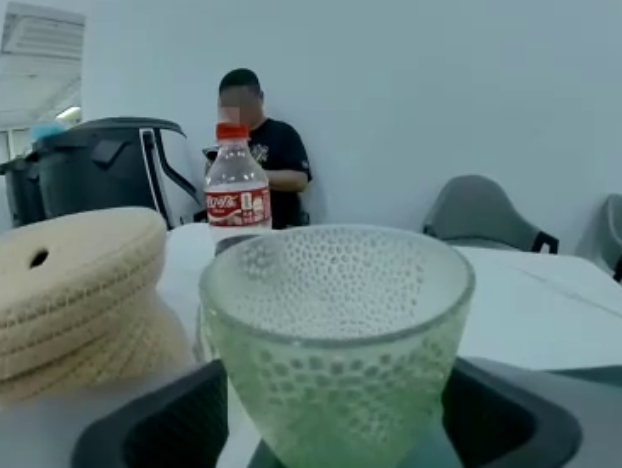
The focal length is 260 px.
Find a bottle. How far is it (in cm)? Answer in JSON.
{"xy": [237, 182], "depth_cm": 20.9}
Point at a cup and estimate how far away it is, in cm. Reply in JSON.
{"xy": [339, 319], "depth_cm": 12.6}
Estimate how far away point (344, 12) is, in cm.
93.7
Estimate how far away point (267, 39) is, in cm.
105.0
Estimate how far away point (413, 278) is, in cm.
11.5
